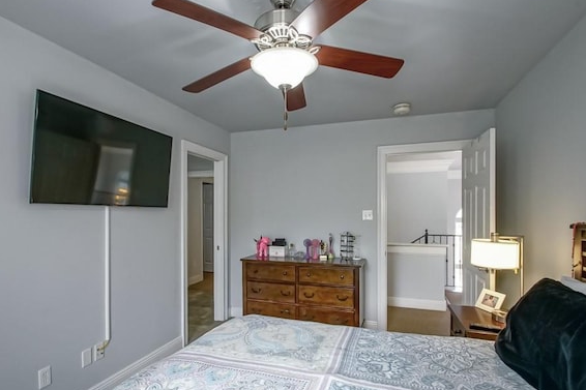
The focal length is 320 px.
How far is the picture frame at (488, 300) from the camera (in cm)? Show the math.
Edges: (478, 296), (502, 305)
Physical size ≈ 17.0 cm
Apparent size = √((502 - 478)² + (305 - 296)²) = 26 px
Distance from the camera = focal length × physical size / apparent size = 320 × 17.0 / 26 = 209.2 cm
